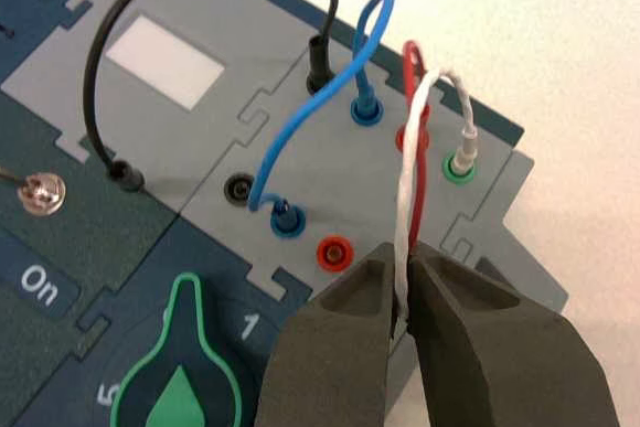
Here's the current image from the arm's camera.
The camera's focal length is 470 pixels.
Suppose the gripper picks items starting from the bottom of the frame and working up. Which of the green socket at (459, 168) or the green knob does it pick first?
The green knob.

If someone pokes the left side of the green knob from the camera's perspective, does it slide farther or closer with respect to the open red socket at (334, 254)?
Closer.

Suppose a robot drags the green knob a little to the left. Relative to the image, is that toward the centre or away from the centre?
Away from the centre.

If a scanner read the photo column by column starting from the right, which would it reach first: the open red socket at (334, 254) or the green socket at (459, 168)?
The green socket.

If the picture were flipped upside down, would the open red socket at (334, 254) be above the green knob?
No.

